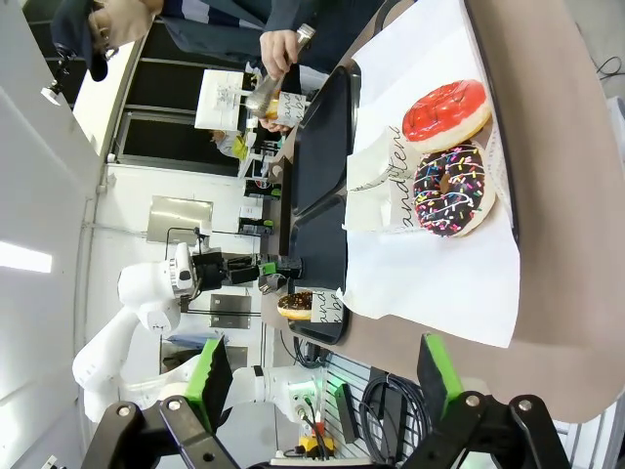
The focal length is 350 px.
Operator: please estimate depth for the spot at (100, 18)
I need it in millimetres.
Robot: roughly 578 mm
Operator: how far away is the spot at (197, 29) from the camera in this shot
I need it in millimetres.
Robot: roughly 732 mm
Operator: Tell me the distance from the camera to the spot at (180, 200). I need it in millimetres.
Robot: roughly 2996 mm
Operator: Of the spot at (508, 186) and the spot at (341, 68), is the latter farther from the camera? Return a boolean.
Robot: true
